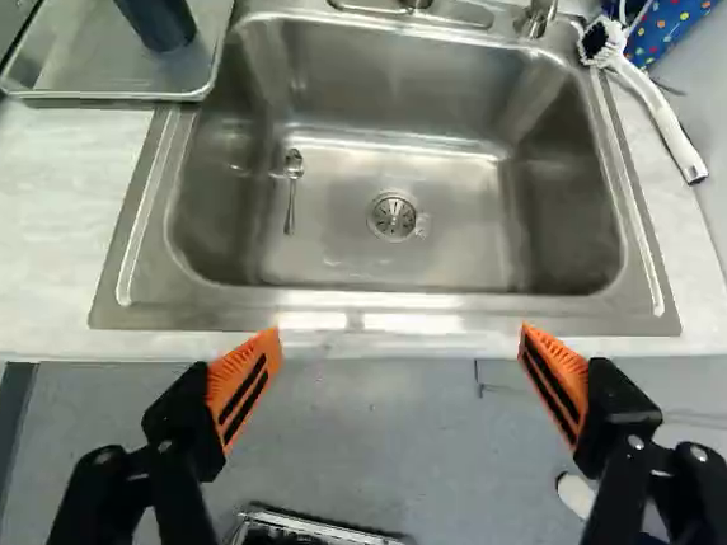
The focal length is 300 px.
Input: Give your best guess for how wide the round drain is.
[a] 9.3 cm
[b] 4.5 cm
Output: a
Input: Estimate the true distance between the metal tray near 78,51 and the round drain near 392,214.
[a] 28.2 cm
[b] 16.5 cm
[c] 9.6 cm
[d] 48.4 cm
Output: d
